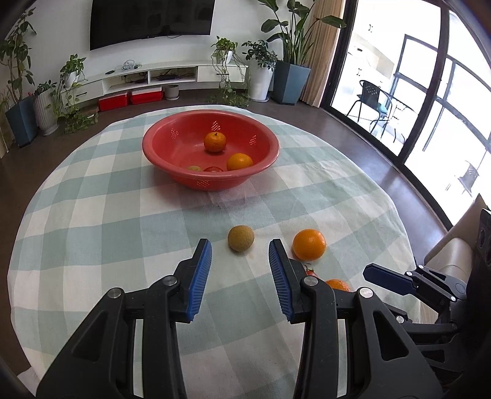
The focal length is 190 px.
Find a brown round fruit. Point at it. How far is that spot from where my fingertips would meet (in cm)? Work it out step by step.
Where the fingertips would meet: pixel (239, 246), depth ≈ 13.1 cm
Brown round fruit: pixel (241, 238), depth ≈ 18.9 cm
Ahead = object depth − fingertip depth = 18.9 − 13.1 = 5.8 cm
Right of the fingertips ≈ 0.2 cm
Down from the fingertips ≈ 0.7 cm
Total distance = √(ahead² + right² + down²) = √(5.8² + 0.2² + 0.7²) = 5.8 cm
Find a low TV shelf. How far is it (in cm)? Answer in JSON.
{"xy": [160, 76], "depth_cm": 162.0}
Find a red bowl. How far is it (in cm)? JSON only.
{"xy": [172, 165], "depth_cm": 19.9}
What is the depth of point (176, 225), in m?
0.21
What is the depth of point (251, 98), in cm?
201.8
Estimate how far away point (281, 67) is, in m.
1.79
